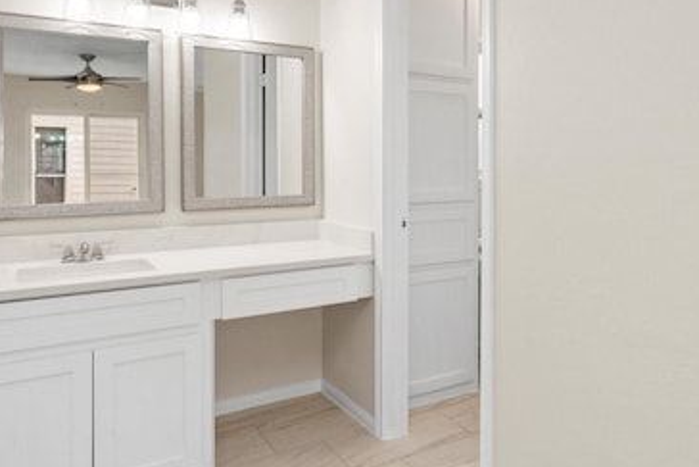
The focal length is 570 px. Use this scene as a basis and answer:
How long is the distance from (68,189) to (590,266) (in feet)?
7.00

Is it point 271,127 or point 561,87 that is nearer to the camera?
point 561,87

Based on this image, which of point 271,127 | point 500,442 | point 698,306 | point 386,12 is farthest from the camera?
point 271,127

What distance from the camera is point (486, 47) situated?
187 cm

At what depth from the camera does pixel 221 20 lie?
9.10 ft

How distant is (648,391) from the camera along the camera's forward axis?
4.87ft

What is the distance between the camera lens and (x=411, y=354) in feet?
9.76

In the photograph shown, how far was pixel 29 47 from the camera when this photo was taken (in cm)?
242

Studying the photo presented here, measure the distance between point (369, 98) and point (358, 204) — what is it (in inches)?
20.3

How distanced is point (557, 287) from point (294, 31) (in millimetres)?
1979

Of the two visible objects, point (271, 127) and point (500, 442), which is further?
point (271, 127)

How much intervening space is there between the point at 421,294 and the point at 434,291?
0.28 ft

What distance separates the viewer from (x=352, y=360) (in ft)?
9.62

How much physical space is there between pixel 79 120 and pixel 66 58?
0.88 ft

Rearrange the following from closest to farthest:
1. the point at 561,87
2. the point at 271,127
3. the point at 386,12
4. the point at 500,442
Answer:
the point at 561,87
the point at 500,442
the point at 386,12
the point at 271,127

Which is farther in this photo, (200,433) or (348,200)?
(348,200)

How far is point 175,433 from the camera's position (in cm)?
228

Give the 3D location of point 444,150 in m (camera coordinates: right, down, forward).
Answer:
(0.50, -0.44, 2.91)

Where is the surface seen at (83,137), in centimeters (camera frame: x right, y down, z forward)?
(-116, -43, 256)

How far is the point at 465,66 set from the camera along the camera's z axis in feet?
9.62

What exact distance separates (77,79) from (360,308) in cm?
165

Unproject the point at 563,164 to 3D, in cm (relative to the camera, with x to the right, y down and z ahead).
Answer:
(64, -21, 165)

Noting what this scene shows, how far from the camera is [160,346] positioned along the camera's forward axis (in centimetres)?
222
